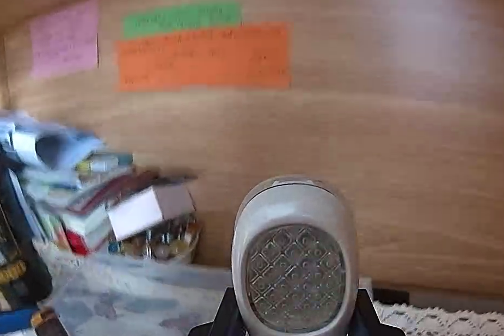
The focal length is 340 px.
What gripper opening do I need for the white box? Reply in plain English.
Roughly 3.6cm.
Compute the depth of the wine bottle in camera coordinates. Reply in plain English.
The camera is 27.7cm from the wine bottle.
